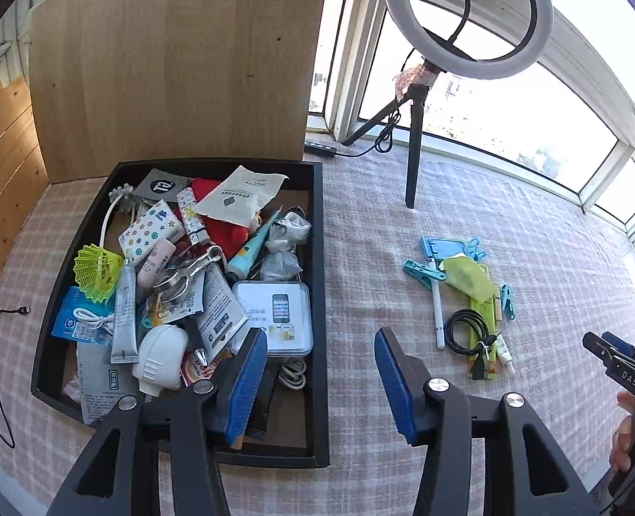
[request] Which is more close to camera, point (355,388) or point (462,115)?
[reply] point (355,388)
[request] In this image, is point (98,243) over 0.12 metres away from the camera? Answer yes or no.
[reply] yes
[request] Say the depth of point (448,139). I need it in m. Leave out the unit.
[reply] 0.51
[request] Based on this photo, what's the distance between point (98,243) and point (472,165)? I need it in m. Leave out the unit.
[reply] 0.72
